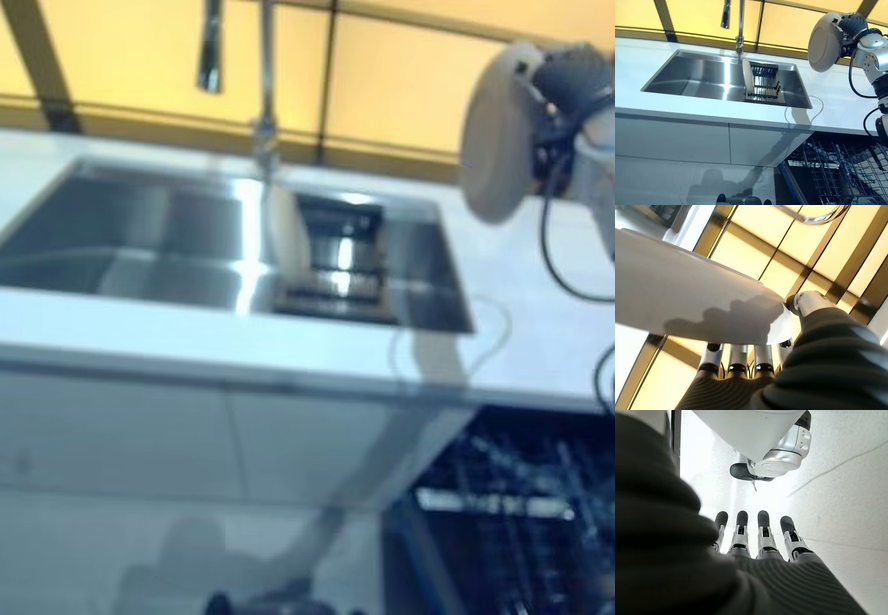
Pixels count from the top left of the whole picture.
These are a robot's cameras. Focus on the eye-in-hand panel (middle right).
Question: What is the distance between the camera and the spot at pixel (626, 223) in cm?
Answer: 38.7cm

